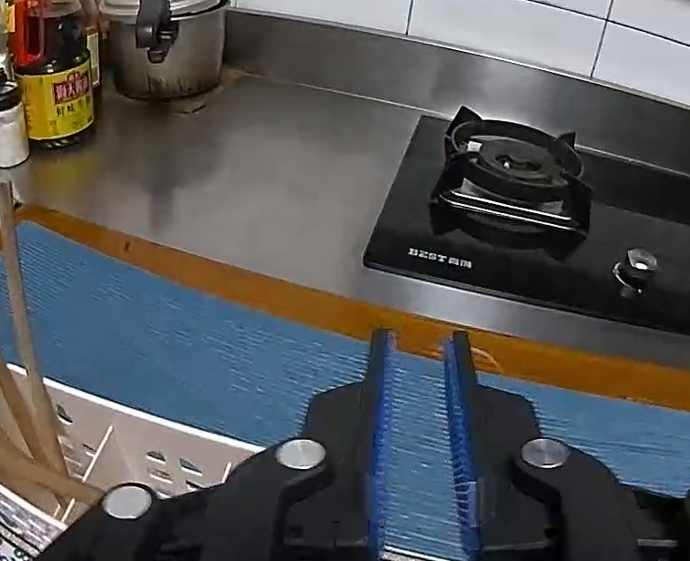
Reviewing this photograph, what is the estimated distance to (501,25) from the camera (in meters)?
0.832

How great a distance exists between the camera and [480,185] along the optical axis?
698 millimetres

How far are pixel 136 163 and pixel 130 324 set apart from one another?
1.093 ft

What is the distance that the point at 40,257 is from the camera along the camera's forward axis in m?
0.497

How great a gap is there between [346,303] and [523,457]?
0.450m

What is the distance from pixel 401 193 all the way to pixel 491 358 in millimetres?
300

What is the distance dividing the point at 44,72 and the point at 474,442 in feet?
2.502

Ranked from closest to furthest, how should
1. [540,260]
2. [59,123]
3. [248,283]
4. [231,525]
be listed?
[231,525] → [248,283] → [540,260] → [59,123]

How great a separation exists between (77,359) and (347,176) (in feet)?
1.437

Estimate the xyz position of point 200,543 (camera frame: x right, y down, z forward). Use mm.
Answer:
(-21, 38, 72)

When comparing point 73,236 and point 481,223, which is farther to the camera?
point 481,223

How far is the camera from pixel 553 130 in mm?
888

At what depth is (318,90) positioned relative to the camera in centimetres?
95.9

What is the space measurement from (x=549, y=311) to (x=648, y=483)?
9.44 inches

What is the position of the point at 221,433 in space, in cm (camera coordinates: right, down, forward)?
(-9.1, 11.2, 39.3)

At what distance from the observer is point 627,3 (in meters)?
0.742

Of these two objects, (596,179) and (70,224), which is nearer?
(70,224)

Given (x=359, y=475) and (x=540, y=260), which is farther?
(x=540, y=260)

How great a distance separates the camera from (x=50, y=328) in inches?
17.40

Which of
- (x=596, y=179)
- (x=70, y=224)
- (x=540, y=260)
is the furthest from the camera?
(x=596, y=179)

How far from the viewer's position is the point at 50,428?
246mm

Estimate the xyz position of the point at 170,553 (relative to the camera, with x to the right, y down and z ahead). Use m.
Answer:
(-0.025, 0.039, 0.071)

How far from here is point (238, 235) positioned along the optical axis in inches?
24.15
